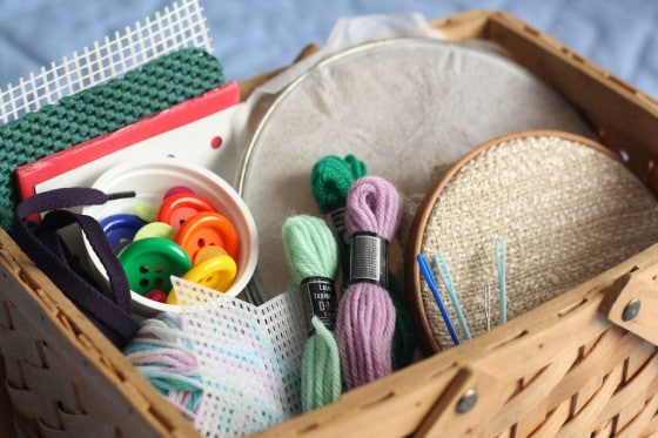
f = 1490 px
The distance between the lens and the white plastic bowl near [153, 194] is 989 millimeters.
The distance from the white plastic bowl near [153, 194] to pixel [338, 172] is 124 millimeters.
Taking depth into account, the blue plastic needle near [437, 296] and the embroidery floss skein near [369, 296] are 43 millimeters apart.
